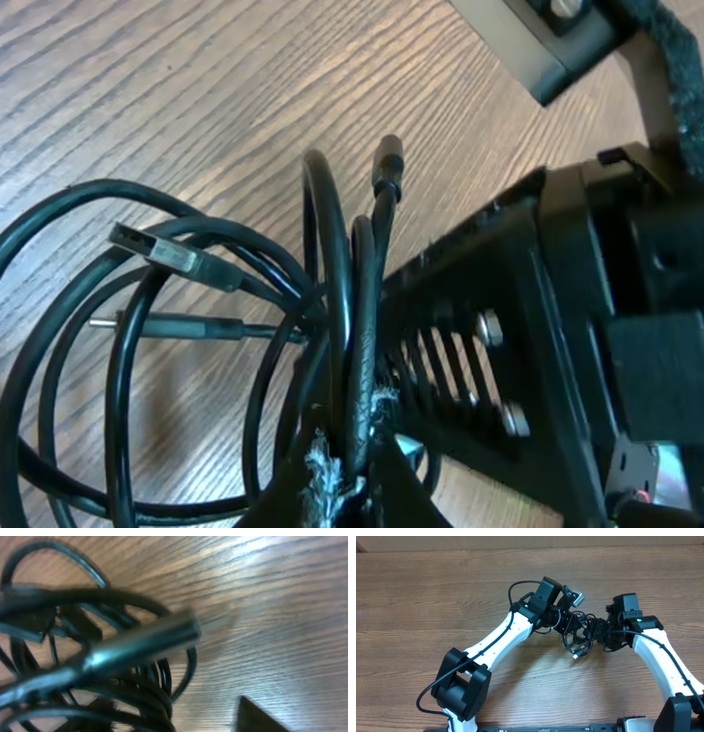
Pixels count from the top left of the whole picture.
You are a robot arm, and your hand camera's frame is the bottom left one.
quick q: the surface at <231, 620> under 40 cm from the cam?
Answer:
yes
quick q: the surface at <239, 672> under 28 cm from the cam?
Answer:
yes
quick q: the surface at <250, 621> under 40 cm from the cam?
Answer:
yes
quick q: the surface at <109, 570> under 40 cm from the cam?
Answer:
yes
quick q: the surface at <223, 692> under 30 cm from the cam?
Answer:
yes
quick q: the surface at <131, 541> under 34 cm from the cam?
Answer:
yes
